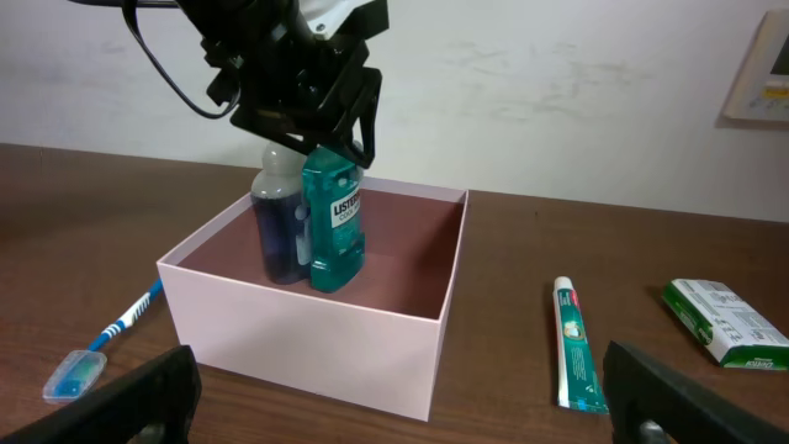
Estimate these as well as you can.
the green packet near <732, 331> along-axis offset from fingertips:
0.187 metres.
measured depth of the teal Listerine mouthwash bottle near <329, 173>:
0.330 metres.
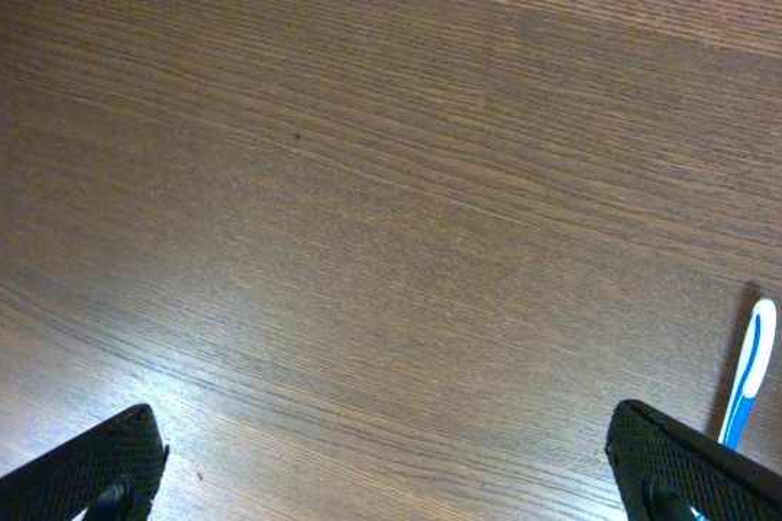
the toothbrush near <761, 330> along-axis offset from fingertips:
0.122 metres.
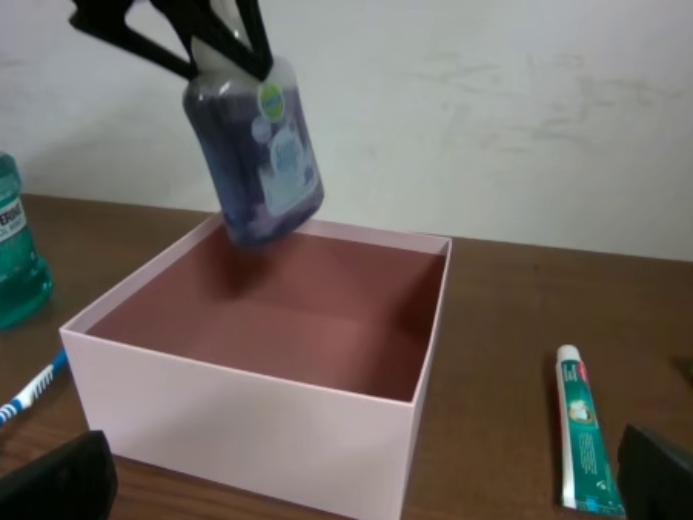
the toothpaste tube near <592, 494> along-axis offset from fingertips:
0.135 metres.
